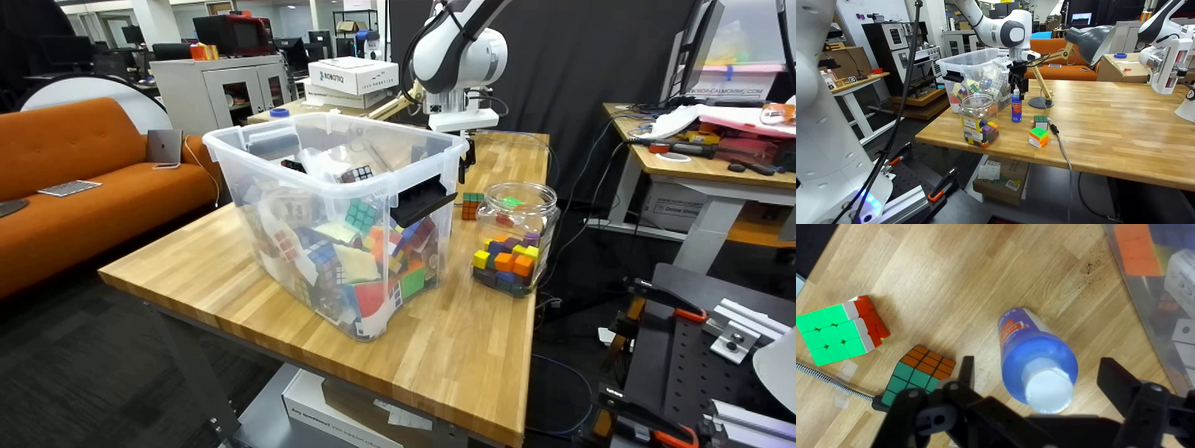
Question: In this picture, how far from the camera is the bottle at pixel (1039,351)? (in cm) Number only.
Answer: 13.6

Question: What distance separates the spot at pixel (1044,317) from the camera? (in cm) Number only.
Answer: 27.5

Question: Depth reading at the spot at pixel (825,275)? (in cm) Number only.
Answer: 26.5

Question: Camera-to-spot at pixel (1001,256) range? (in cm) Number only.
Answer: 25.7

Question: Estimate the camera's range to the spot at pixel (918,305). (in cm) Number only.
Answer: 27.2

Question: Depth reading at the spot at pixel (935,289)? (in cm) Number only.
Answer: 26.7

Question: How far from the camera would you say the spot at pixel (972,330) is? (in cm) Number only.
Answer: 27.9

